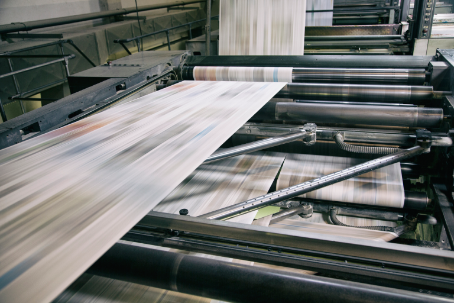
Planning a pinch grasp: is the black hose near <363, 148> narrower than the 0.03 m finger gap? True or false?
False
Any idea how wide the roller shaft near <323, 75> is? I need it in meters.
0.10 m
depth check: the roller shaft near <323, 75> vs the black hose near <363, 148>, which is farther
The roller shaft
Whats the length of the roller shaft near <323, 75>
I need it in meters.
1.74 m
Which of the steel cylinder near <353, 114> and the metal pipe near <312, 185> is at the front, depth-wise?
The metal pipe
